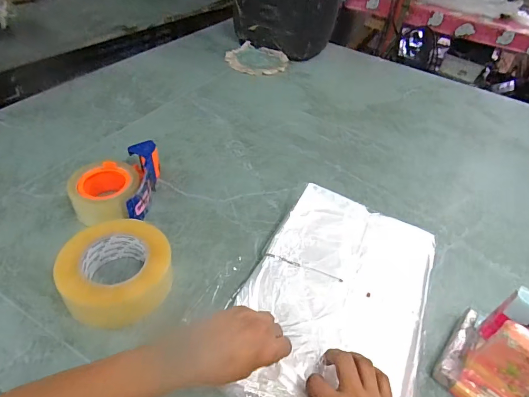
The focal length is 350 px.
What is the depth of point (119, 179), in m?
0.524
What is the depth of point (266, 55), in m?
1.009
